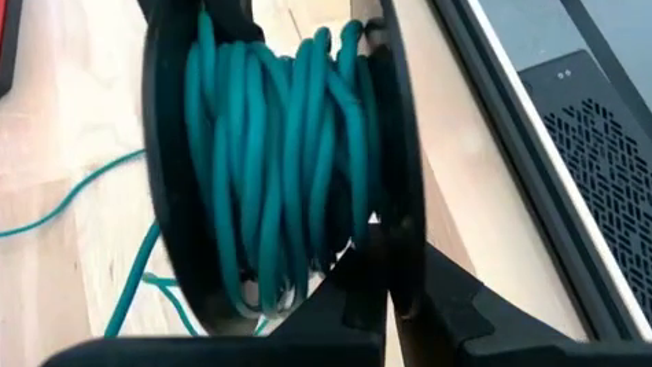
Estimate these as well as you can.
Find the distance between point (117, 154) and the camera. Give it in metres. It's about 0.281m away.
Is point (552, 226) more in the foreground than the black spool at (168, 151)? no
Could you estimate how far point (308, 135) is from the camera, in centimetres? Looks like 8.3cm.
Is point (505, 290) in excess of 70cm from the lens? no
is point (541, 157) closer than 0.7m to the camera yes
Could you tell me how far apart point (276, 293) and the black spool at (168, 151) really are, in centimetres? The distance is about 3.4cm.
